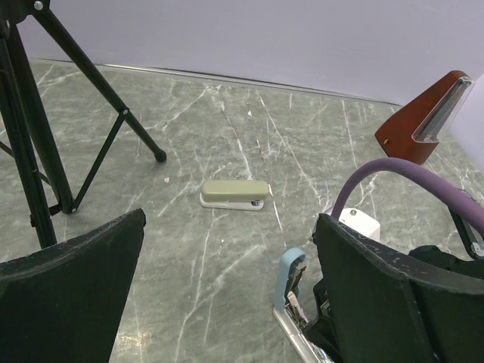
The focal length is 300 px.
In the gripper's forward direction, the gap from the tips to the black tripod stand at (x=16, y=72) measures 12 centimetres.
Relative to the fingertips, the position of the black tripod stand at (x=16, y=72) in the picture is higher.
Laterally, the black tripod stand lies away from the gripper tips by 16 centimetres to the left.
